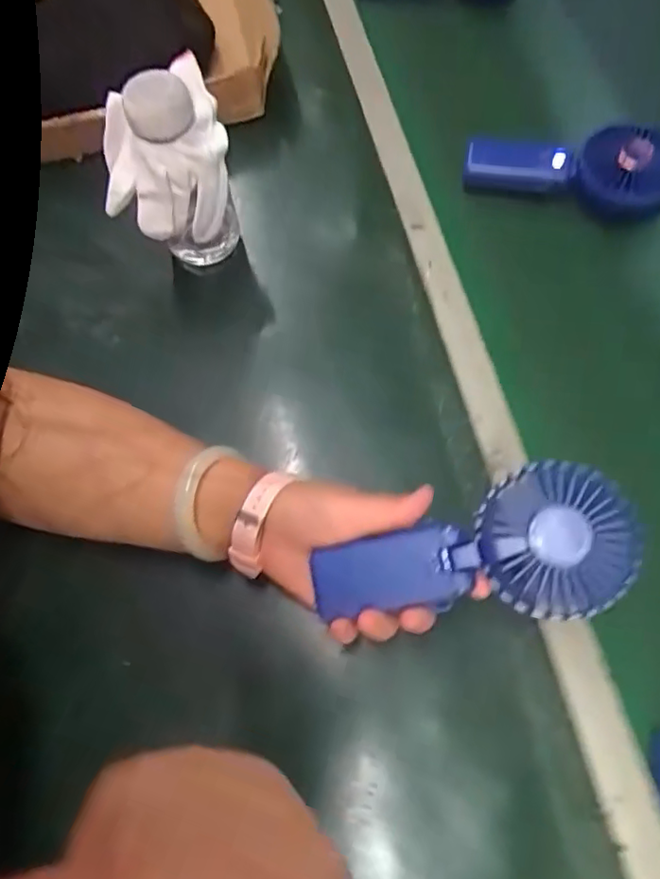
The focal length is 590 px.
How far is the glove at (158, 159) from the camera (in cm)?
41.6
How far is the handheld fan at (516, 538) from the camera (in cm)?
34.2
